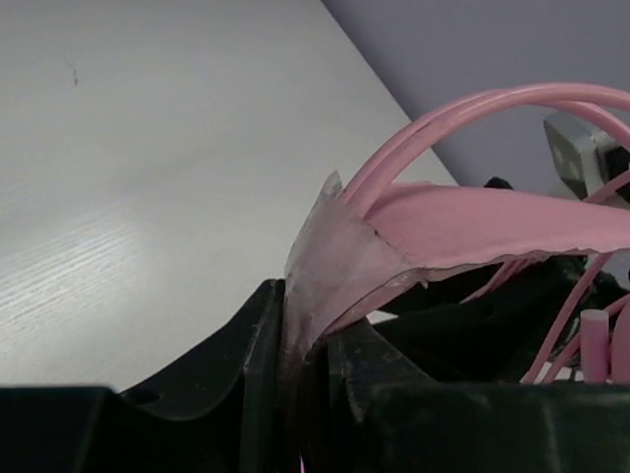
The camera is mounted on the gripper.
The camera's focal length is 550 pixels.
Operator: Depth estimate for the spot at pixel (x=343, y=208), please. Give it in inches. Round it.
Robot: 5in
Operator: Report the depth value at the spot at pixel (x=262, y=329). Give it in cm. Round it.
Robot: 11cm
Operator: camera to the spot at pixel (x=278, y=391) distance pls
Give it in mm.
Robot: 110mm
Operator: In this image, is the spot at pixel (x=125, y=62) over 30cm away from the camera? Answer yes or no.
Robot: yes
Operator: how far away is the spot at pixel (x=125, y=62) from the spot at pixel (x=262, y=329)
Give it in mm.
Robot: 544mm
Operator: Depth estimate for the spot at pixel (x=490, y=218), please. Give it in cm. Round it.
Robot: 14cm
